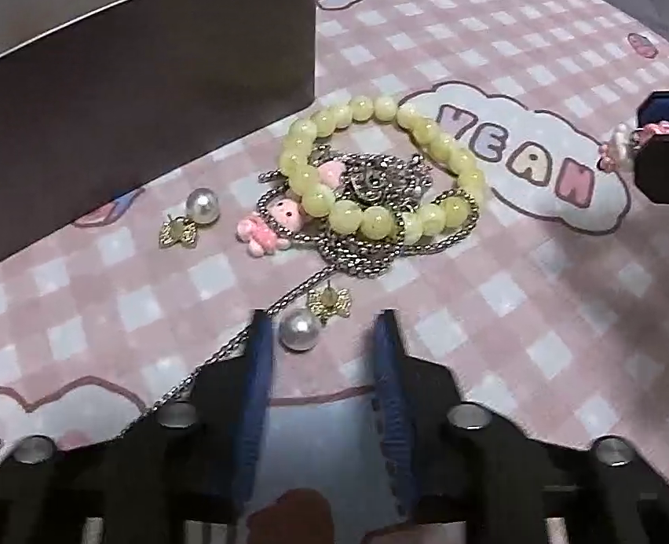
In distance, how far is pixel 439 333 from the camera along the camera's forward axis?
13.4cm

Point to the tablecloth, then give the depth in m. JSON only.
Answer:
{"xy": [479, 317], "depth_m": 0.137}

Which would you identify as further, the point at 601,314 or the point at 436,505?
the point at 601,314

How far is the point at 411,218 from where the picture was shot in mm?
142

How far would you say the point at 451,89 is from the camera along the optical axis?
0.187 metres

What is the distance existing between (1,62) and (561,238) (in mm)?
175

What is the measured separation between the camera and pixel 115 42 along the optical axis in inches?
4.28

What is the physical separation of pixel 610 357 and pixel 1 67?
0.614 feet

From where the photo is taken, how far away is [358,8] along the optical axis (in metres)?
0.217

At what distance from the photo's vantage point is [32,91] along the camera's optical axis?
0.103 metres

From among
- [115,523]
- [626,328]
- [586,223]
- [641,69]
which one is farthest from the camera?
[641,69]

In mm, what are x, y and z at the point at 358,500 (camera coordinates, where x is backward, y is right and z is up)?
(-110, 6, -56)

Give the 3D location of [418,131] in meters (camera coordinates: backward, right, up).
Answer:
(-0.169, 0.031, 0.050)

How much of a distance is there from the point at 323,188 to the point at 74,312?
0.279ft

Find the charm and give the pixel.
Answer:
[632, 137]

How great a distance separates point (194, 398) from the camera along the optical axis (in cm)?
8.8

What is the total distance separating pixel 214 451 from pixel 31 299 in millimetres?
94

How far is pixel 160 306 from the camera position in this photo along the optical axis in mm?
133

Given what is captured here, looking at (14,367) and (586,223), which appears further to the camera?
(586,223)
